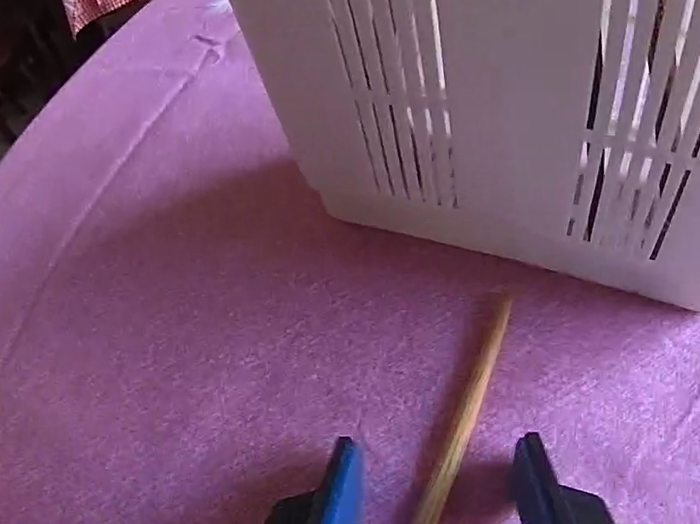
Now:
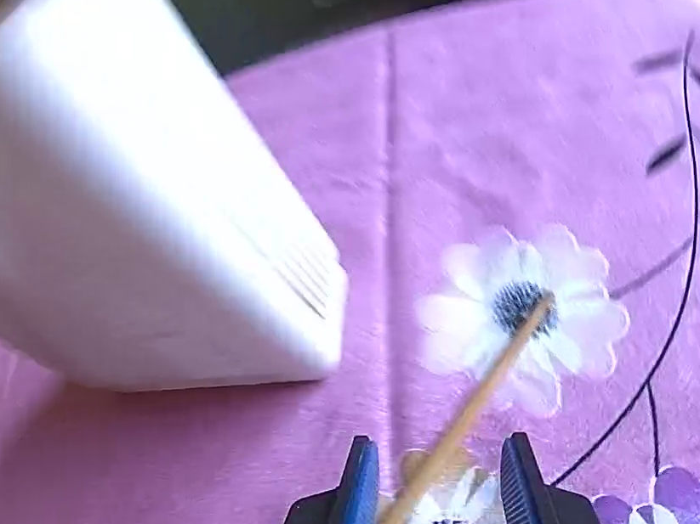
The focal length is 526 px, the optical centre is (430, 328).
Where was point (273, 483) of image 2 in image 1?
[620, 424]
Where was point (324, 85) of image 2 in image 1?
hidden
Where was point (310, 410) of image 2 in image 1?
[678, 346]
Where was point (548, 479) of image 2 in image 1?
out of view
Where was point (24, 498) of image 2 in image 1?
[103, 318]
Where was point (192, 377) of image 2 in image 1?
[546, 240]
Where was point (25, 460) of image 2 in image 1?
[123, 266]
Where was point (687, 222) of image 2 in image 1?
out of view
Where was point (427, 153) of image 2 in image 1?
out of view
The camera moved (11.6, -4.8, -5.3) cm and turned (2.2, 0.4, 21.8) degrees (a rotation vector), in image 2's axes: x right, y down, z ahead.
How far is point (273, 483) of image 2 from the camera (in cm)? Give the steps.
Same point in image 1: (620, 424)
Lens distortion: too large to triangulate
Depth by eye: about 18.5 cm
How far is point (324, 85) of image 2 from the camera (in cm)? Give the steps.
Same point in image 1: hidden, so can't triangulate
Depth by eye: about 28.6 cm
